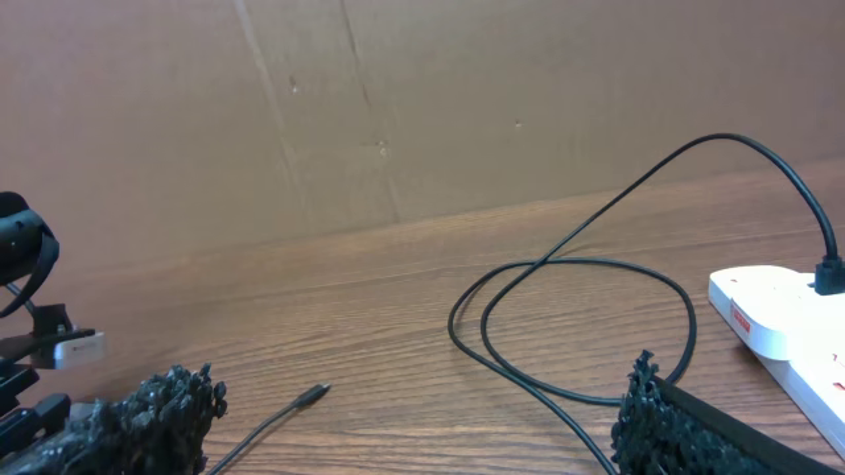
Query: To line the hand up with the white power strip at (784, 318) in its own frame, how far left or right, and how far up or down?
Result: 221 mm right and 81 mm down
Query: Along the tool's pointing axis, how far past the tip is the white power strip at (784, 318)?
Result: ~143 mm
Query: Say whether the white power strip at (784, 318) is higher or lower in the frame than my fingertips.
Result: higher
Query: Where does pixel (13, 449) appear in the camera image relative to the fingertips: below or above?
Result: below
